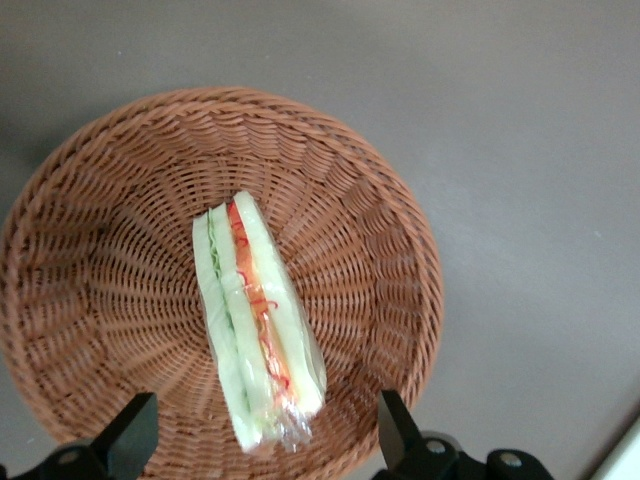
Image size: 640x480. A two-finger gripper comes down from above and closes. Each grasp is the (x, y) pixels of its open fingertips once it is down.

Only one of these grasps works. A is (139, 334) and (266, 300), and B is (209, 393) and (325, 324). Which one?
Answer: B

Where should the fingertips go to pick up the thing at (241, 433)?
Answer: [[193, 363], [328, 330]]

